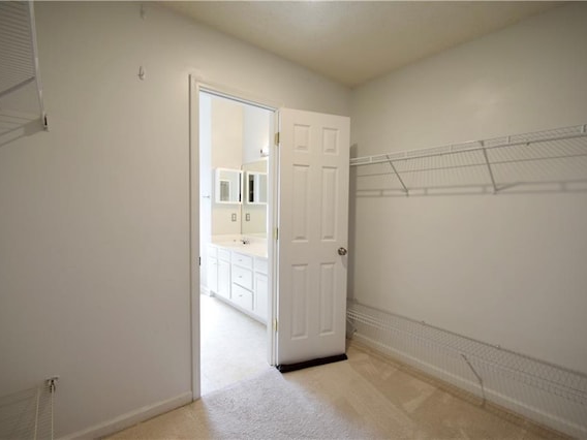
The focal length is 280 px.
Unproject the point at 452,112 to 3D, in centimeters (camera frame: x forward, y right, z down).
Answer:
(206, 121, -82)

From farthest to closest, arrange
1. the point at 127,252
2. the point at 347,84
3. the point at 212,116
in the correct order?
the point at 212,116 > the point at 347,84 > the point at 127,252

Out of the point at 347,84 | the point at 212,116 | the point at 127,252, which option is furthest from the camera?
the point at 212,116

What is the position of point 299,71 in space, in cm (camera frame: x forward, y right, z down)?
(239, 5, -127)

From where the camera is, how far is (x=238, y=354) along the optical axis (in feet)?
8.35

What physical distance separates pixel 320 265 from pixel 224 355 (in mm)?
1188

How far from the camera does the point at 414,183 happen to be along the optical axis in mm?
2267

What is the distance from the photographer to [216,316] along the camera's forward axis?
349 cm

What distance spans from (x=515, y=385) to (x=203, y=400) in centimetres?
207

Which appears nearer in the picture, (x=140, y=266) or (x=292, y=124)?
(x=140, y=266)

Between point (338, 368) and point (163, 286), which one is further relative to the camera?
point (338, 368)

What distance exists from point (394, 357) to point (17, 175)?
282cm

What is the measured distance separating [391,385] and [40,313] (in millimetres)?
2215

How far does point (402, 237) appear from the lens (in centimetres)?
237

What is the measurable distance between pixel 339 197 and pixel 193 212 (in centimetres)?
118

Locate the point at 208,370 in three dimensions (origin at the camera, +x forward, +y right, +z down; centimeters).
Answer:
(230, -68, 122)

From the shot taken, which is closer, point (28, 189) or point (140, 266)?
point (28, 189)

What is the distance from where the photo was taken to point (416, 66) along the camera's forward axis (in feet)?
7.42

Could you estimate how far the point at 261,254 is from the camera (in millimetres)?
3123

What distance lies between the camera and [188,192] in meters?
1.87

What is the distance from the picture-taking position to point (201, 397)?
76.8 inches

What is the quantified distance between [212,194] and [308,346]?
110 inches

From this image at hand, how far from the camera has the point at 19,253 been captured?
1422 millimetres
